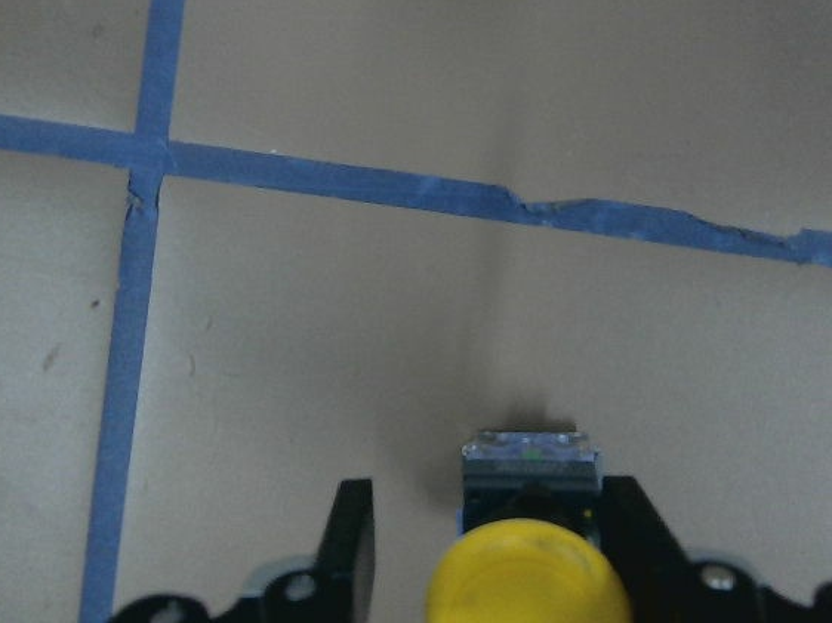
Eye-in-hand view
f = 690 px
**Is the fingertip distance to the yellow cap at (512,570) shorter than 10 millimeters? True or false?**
False.

